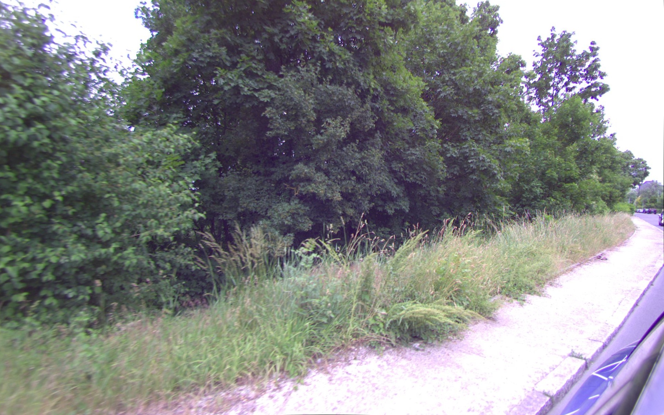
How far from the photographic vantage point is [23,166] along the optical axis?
10.2 feet

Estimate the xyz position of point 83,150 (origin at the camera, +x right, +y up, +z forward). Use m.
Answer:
(-2.40, 0.50, 3.38)

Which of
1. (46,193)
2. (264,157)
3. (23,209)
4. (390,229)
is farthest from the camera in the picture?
(390,229)

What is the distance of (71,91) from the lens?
3302 mm

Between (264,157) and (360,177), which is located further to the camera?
(264,157)

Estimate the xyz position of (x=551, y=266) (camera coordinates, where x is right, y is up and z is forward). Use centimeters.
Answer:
(431, -116, 662)

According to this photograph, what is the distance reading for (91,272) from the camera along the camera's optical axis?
829cm

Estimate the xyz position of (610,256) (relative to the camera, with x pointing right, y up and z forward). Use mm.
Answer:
(7745, -1404, 9397)

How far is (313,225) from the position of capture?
8.22 metres

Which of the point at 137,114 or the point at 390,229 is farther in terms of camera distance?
the point at 390,229

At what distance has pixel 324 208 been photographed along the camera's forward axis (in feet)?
25.2

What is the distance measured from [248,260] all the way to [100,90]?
5.72 metres

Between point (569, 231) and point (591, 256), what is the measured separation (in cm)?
100

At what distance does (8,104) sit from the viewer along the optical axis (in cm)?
274

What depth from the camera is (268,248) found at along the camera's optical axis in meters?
6.63

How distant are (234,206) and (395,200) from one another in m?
5.39

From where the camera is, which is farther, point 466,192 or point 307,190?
point 466,192

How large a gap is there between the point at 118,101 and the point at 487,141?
36.8 ft

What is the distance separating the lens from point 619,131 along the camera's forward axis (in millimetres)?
51093

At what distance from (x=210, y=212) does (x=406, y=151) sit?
20.0 feet

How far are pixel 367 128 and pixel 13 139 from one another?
19.0 feet

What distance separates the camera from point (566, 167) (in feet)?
71.2

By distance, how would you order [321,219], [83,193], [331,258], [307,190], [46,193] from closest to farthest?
[46,193]
[83,193]
[307,190]
[321,219]
[331,258]
